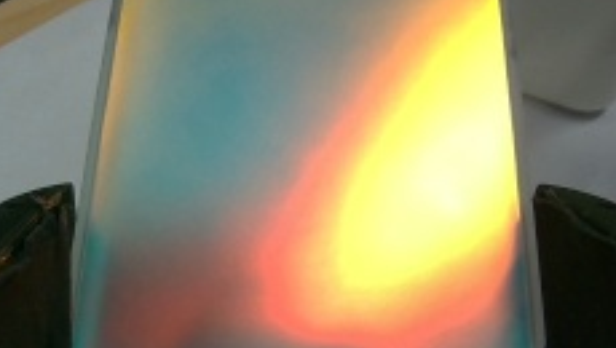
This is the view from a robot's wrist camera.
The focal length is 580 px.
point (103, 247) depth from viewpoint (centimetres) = 8.2
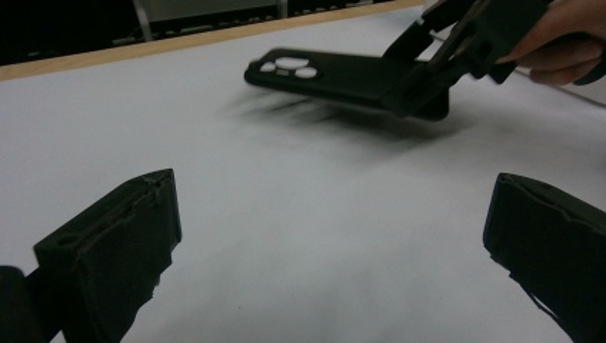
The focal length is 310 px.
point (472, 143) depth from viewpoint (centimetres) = 26.7
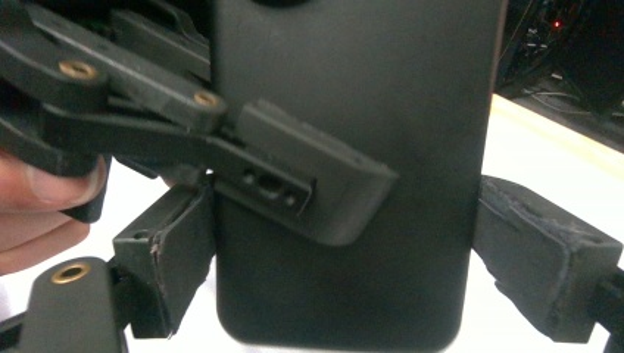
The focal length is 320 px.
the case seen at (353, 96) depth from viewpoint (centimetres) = 7.9
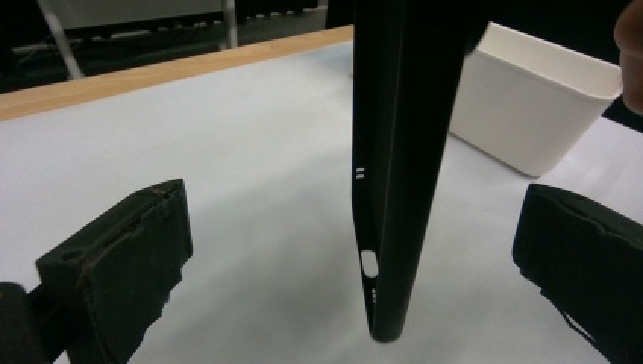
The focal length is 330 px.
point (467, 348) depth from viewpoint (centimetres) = 19.8
